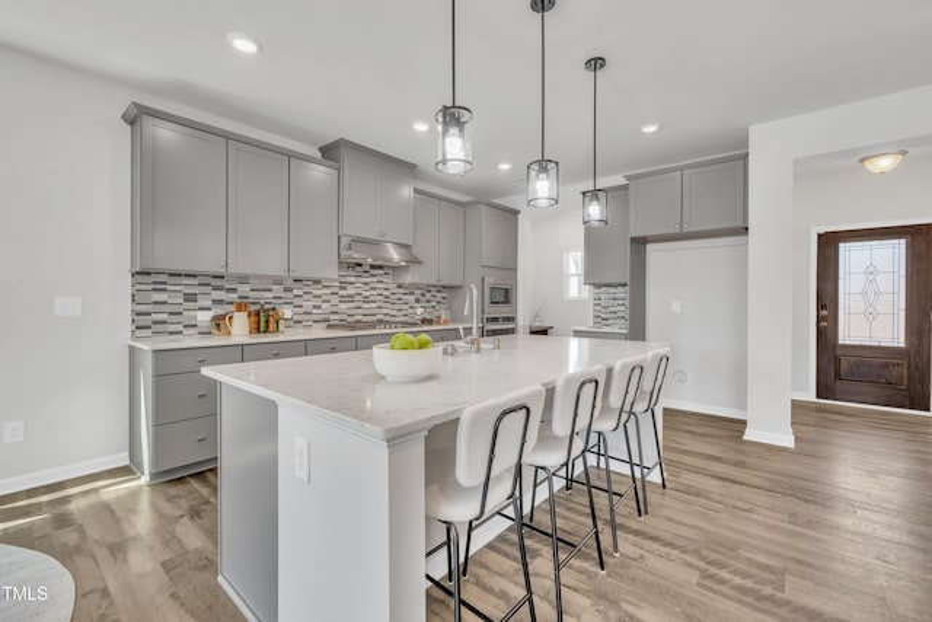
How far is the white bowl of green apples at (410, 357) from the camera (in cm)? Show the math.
Endpoints: (372, 355), (441, 355)
True size ≈ 24.4 cm
Size in pixels = 441 − 372 = 69 px
Focal length ≈ 410 px
Depth = focal length × true size ÷ size in pixels = 410 × 24.4 ÷ 69 = 145.0 cm
